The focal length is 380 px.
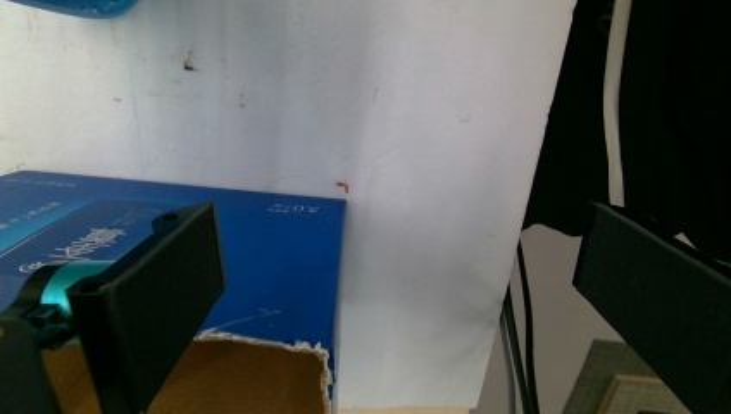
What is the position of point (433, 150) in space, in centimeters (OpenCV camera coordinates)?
(5.0, -4.2, 27.8)

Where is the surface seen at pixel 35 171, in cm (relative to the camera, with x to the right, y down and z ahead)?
(-24.6, -2.6, 27.6)

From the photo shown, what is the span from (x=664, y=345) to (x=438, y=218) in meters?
0.224

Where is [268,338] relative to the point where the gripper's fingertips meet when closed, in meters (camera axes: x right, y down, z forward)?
(-0.045, 0.041, 0.023)

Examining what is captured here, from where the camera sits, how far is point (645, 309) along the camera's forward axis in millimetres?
77

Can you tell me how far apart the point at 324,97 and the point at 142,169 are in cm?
14.9

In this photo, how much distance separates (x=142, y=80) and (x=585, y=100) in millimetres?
374

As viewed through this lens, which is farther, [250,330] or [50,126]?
[50,126]

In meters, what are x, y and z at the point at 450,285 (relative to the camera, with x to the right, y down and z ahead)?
(0.072, 0.066, 0.317)

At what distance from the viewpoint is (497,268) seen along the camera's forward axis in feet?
1.026

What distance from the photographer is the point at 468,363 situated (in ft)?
1.136

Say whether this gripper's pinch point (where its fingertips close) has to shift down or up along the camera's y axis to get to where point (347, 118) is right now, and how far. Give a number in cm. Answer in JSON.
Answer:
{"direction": "up", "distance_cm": 7.1}

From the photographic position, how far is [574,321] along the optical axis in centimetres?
110.1

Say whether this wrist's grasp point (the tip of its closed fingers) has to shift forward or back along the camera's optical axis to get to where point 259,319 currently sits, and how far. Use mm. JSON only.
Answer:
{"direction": "forward", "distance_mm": 32}

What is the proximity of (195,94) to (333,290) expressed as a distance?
18.2cm

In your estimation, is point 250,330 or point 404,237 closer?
point 250,330

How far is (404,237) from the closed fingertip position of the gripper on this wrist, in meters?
0.190

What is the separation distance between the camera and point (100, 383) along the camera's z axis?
0.060m

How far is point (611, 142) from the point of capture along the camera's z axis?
35.5cm

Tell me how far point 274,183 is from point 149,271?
22.3 cm

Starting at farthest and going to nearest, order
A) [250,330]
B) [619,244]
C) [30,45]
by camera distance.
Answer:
[30,45] → [250,330] → [619,244]

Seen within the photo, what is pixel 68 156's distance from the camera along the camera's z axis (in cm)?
27.5

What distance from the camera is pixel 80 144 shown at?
27.2cm

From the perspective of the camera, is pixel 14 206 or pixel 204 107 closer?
pixel 14 206

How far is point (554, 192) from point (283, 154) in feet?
0.931

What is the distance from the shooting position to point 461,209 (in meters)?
0.294

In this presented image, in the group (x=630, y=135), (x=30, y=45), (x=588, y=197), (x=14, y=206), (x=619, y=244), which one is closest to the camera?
(x=619, y=244)
